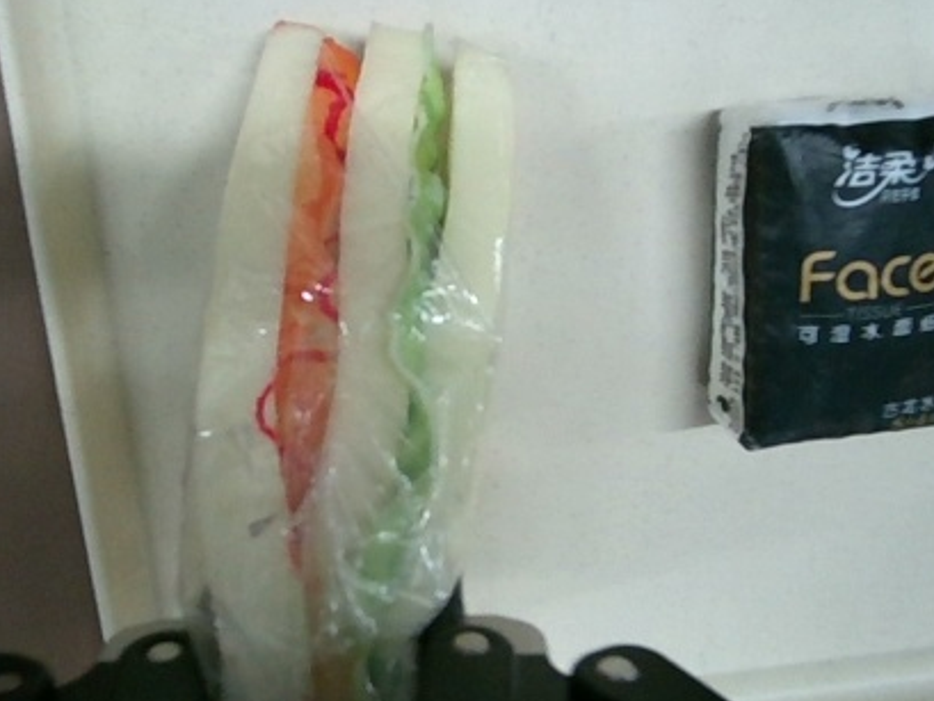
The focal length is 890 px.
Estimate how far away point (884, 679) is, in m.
0.249
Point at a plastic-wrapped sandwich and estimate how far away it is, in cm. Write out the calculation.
Location: (364, 222)
Opposite edges: (197, 412), (474, 442)
Size in the image = sqrt((474 - 197)^2 + (442 - 412)^2) = 279 px
Physical size ≈ 4.0 cm
Depth = focal length * physical size / size in the image = 890 * 4.0 / 279 = 12.8 cm
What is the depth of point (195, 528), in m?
0.122
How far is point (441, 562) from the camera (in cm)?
12.1
